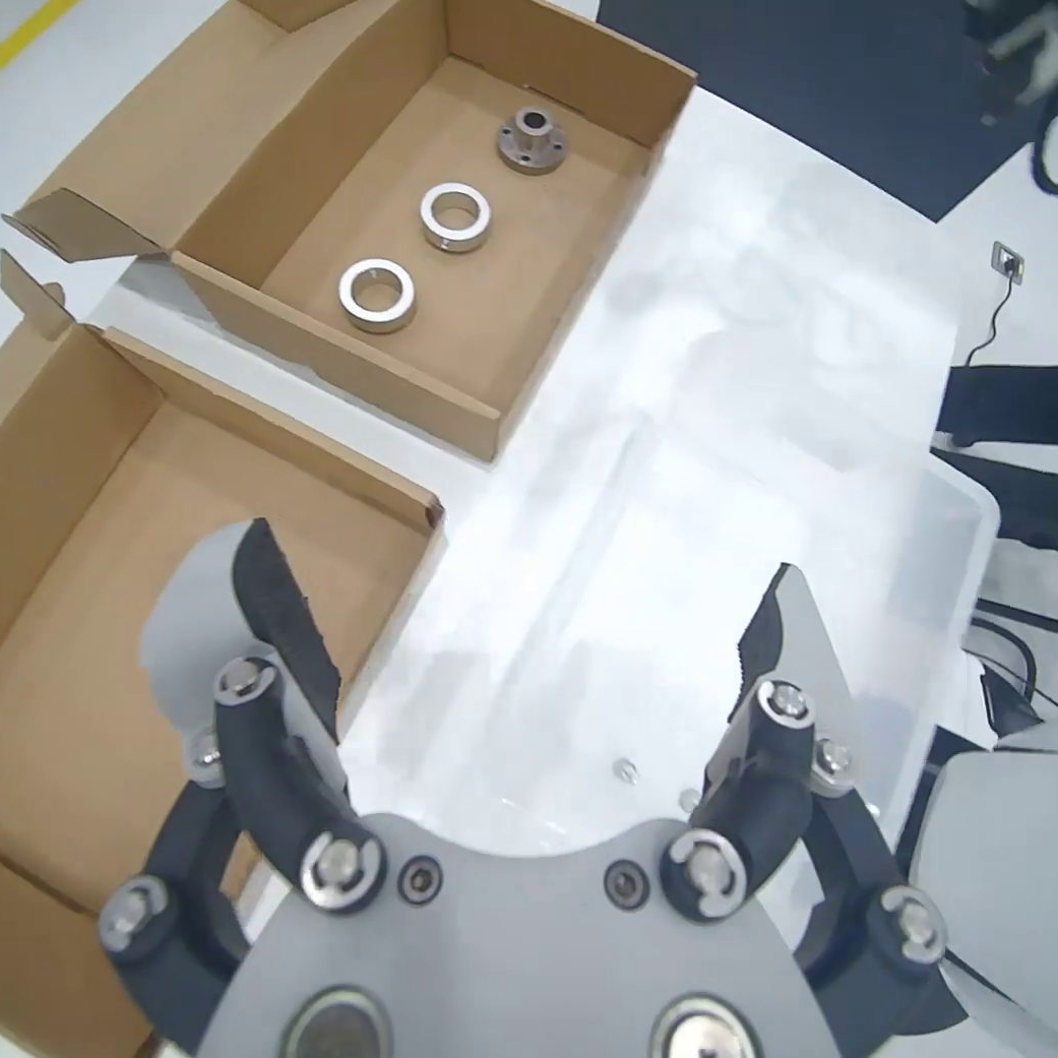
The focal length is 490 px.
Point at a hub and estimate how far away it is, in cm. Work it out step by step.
Location: (531, 141)
Endpoints: (510, 119), (558, 167)
Span in pixels = √((558 - 510)² + (167 - 119)²) = 68 px
Real span ≈ 5.0 cm
Depth = focal length · real span / span in pixels = 490 · 5.0 / 68 = 36.0 cm
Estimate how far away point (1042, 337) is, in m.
1.38
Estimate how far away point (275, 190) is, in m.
0.31
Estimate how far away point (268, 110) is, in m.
0.29
